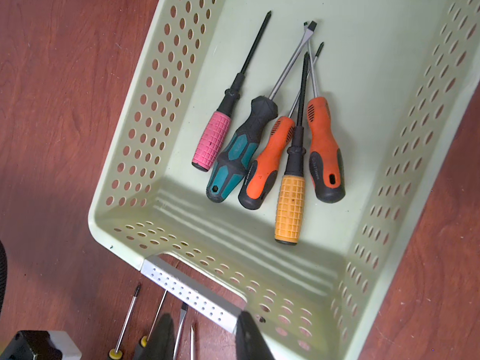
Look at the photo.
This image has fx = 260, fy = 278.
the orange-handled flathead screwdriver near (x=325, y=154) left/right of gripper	Right
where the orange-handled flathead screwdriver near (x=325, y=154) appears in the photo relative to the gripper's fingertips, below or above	Above
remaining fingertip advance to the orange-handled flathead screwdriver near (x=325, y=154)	5.3 in
